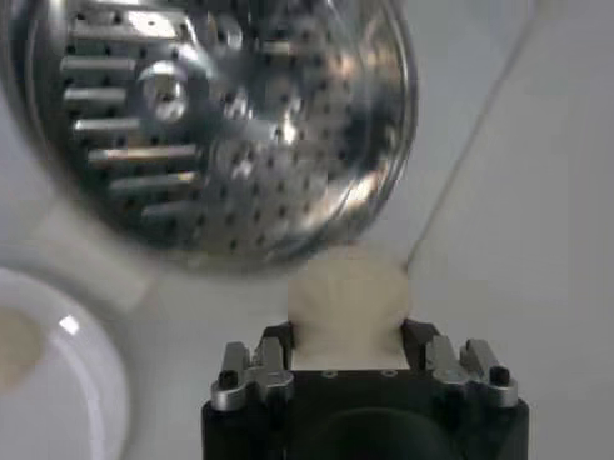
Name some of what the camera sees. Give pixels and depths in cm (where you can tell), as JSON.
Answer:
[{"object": "shiny steamer", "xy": [209, 120], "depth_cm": 36.2}, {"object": "cream-white bun", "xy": [349, 296]}, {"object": "white plate", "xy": [90, 374], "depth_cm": 44.2}]

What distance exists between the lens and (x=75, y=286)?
449 millimetres

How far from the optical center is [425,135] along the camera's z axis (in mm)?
623

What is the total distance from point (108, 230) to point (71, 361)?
22.1 centimetres

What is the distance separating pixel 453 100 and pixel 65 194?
55.6cm

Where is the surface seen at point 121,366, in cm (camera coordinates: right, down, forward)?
(-19.4, 14.4, 44.5)

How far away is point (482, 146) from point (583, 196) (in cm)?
25.2

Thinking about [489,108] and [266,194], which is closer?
[266,194]

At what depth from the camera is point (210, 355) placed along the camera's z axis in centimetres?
50.0

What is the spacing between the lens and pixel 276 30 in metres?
0.383

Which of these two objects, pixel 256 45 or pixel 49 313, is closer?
pixel 256 45

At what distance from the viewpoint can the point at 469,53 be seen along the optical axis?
2.153 feet

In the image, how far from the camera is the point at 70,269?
0.447m

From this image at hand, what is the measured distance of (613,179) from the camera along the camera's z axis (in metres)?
0.742

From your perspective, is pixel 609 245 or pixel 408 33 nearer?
pixel 408 33

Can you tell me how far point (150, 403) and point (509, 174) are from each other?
62.9 centimetres

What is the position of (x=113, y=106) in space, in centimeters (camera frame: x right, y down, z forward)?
(-15.0, -9.6, 33.1)

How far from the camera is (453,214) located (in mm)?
637
